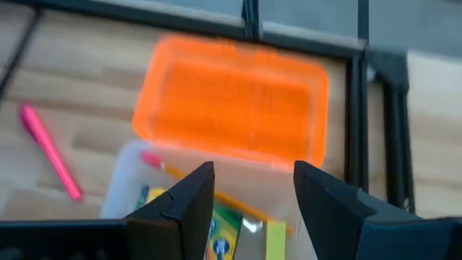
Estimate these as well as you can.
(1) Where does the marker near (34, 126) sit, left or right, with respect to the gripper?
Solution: left
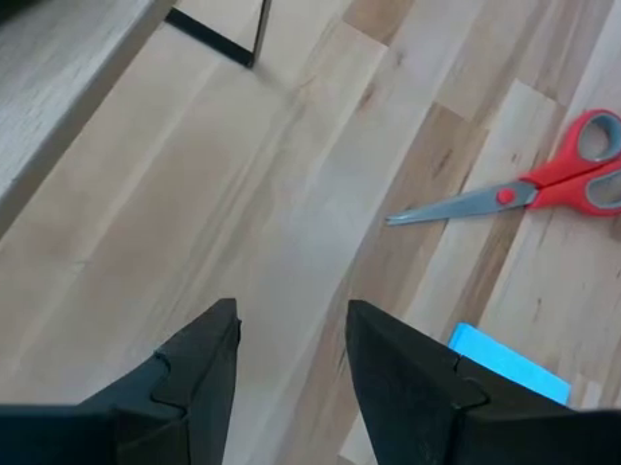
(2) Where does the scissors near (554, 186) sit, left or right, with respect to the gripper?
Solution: right
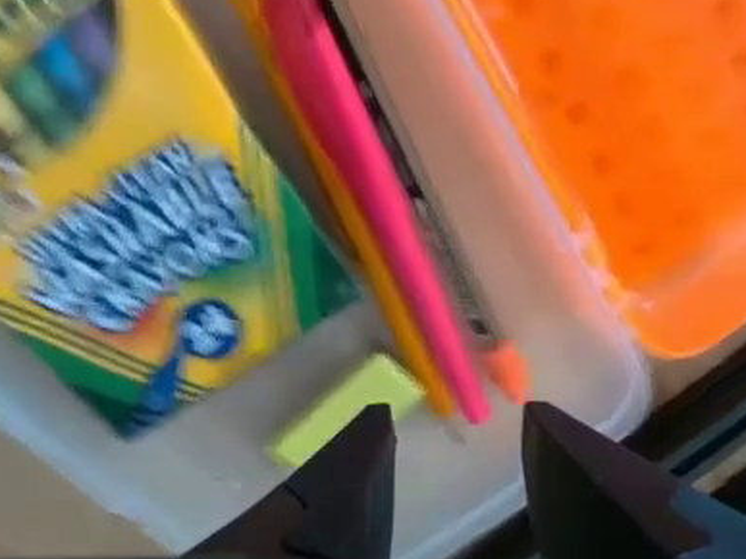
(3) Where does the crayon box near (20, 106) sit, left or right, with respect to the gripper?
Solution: left
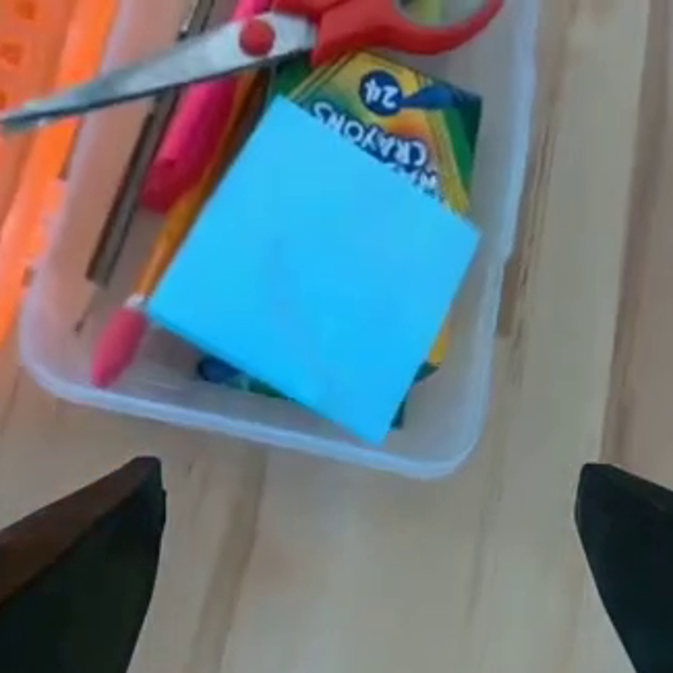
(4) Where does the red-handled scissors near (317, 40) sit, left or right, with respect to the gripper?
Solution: left
